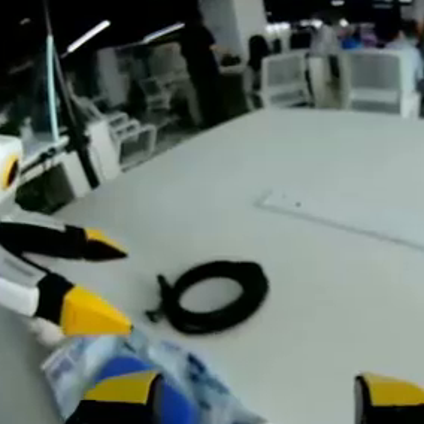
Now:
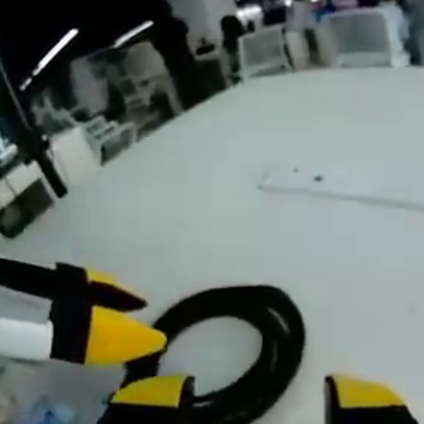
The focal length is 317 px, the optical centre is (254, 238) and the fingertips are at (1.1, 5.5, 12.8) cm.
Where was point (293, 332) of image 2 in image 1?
[260, 288]
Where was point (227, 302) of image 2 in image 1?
[220, 269]
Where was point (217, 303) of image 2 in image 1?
[216, 270]
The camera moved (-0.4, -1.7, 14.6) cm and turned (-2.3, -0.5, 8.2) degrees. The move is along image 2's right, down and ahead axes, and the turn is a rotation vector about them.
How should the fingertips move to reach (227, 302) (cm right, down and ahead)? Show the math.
Match in image 1: (220, 269)
Lens distortion: small
Corrected for the turn = (220, 269) rotated by (2.3, 0.5, -8.2) degrees = (227, 261)
Disparity in y = 261 - 302 = -41 px
Pixels from centre = 261 - 238 = 23 px
Depth = (focal length * move down - pixels from centre * move ahead) / disparity = (317 * (-1.7) - 23 * 14.6) / (-41) = (-538.9 - 335.8) / (-41) = -874.7 / (-41) = 21.3 cm
Right of the camera = (x - centre x) * depth / focal length = (227 - 254) * 21.3 / 317 = -1.8 cm
Down from the camera = (y - centre y) * depth / focal length = (302 - 238) * 21.3 / 317 = 4.3 cm
Offset = (right, down, depth) - fingertips = (-1.8, 4.3, 21.3) - (1.1, 5.5, 12.8) = (-2.9, -1.2, 8.5) cm
Would closing now pinch that exact spot? no
